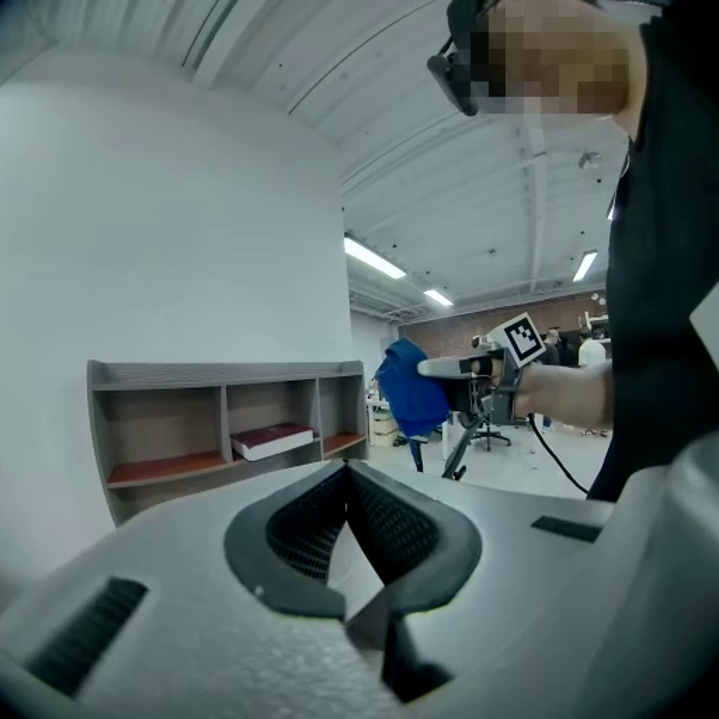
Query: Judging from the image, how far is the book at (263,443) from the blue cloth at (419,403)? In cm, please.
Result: 41.8 cm
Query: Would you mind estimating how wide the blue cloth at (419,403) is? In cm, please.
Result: 7.2 cm
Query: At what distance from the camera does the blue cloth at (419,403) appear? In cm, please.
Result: 29.9 cm
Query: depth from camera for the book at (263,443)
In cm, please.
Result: 51.4 cm
